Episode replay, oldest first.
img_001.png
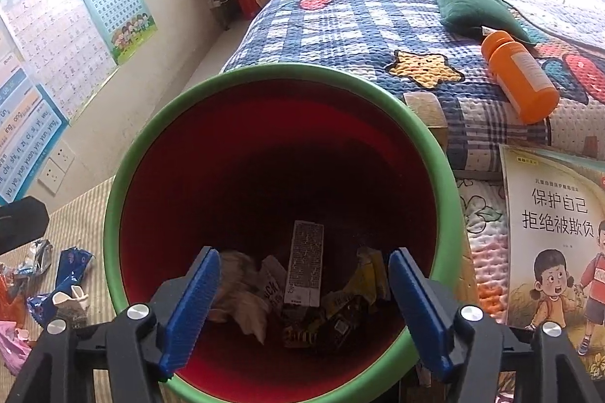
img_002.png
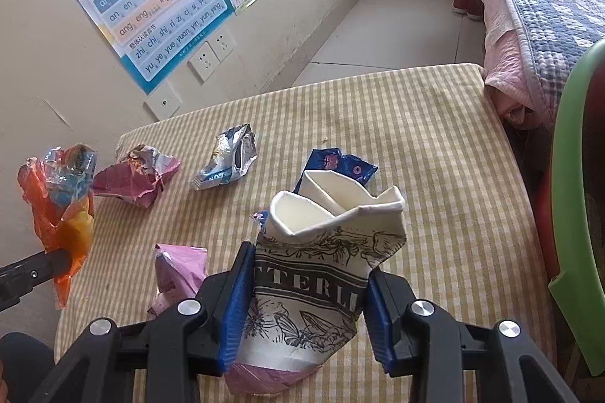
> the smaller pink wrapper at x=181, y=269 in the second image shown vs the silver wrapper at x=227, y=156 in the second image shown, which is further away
the silver wrapper
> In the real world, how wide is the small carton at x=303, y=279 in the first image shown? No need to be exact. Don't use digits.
four centimetres
